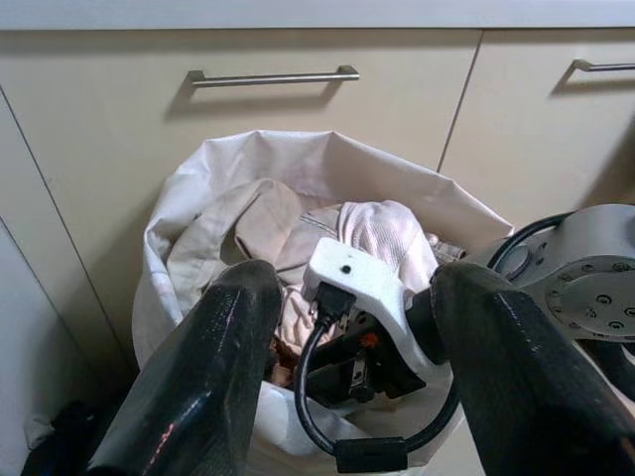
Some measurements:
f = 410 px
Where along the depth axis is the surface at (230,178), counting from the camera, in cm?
Somewhere near 46.7 cm.

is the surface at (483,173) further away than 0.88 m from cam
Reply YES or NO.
NO

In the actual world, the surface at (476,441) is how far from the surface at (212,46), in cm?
That's roughly 43.4 cm.

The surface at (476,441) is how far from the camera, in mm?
76 mm, roughly.

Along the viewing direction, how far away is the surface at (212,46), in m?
I'd estimate 0.412 m.

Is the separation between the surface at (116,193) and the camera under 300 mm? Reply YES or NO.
NO

